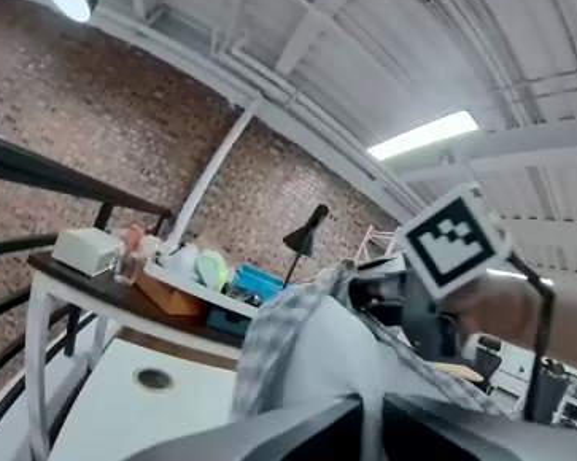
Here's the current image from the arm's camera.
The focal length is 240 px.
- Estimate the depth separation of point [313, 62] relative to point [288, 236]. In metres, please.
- 1.47 m.
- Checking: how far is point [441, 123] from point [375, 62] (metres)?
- 0.70 m.
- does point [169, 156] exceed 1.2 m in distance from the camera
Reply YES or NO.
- YES.
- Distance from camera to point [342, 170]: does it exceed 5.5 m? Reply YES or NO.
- NO.
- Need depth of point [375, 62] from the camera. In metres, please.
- 1.67 m.
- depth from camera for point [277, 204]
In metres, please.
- 3.05 m.
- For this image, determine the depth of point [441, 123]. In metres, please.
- 1.49 m.
